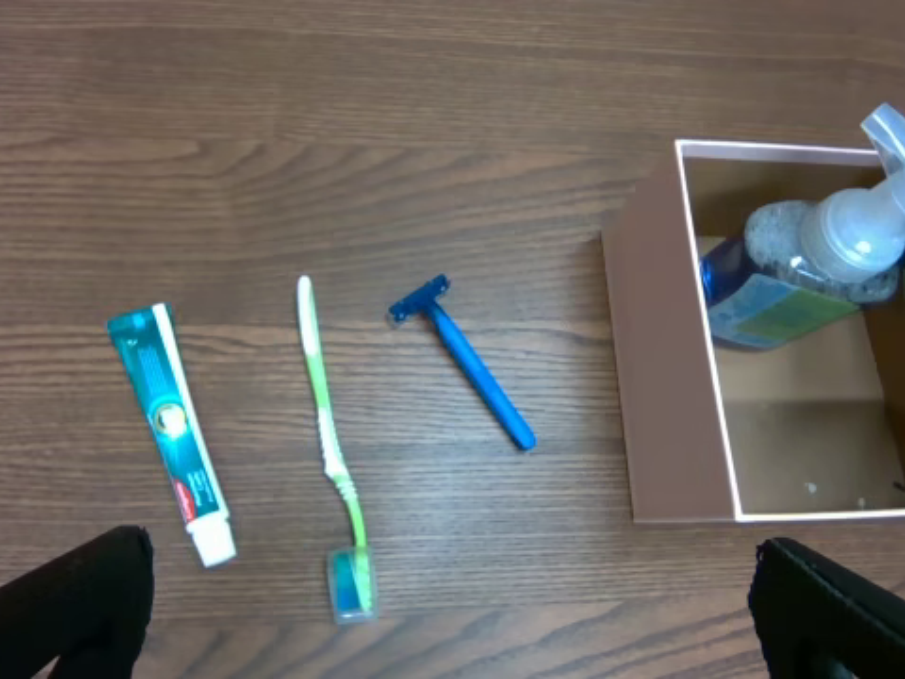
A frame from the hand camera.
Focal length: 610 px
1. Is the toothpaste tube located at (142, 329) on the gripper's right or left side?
I'm going with left.
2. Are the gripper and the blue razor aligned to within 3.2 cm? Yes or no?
No.
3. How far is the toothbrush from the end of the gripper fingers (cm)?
Distance is 24.0 cm.
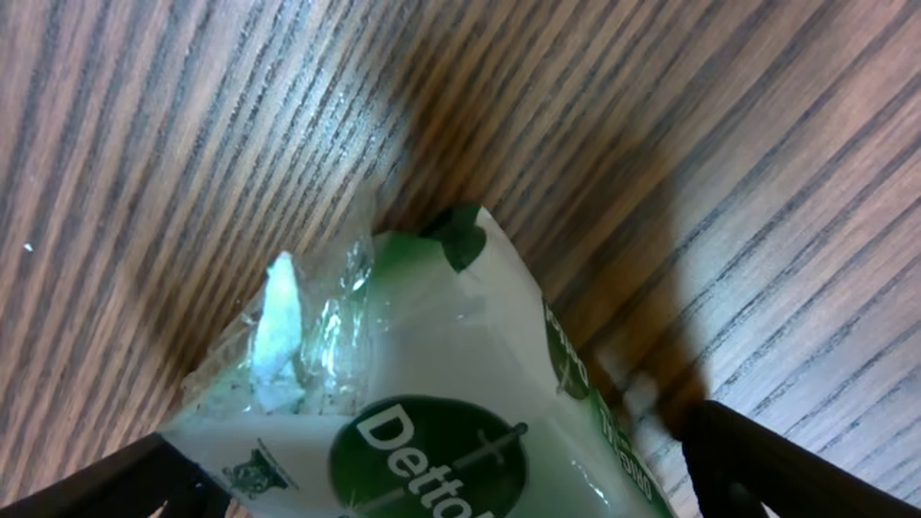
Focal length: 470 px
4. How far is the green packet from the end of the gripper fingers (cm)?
Distance is 3.9 cm.
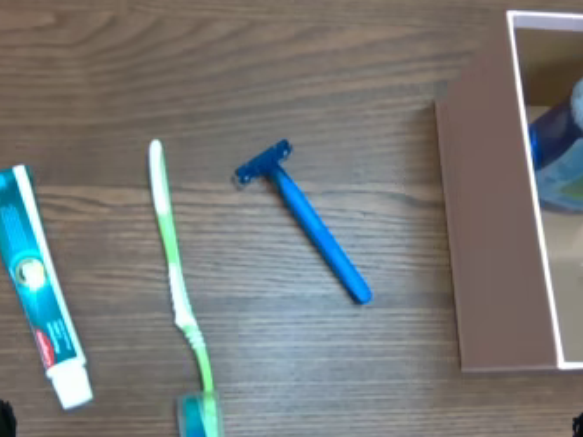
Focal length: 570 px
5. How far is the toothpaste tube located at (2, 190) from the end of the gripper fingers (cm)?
Distance is 29.5 cm.
